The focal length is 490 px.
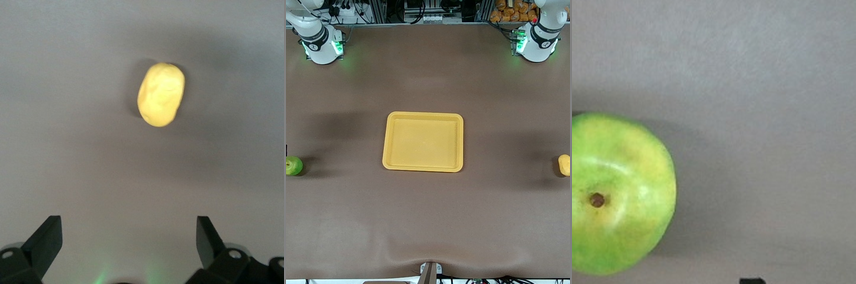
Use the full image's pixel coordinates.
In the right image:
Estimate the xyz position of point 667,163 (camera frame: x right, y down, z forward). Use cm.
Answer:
(-2.3, 1.0, 23.8)

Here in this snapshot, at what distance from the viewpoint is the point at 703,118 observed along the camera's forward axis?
0.931 feet

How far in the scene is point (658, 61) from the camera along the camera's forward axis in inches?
10.82

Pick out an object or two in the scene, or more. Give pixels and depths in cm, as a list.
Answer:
- apple (597, 193): 21.7 cm

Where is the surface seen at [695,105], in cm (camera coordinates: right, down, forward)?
(-1.1, -2.1, 28.2)

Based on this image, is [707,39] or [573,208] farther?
[707,39]

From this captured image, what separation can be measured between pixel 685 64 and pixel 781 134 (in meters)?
0.069

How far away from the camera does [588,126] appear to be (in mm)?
221

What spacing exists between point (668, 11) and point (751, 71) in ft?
0.192

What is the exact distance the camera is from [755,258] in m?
0.301

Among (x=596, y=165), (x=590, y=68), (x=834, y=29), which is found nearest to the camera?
(x=596, y=165)

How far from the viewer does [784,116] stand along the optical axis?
11.48 inches

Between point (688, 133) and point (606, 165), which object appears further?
point (688, 133)

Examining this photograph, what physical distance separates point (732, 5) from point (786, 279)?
0.165 m

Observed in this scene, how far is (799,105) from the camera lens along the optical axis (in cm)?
29.2

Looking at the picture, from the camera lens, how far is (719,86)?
283mm

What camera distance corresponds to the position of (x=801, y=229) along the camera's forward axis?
30.3 cm

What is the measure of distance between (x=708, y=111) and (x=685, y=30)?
0.160 feet
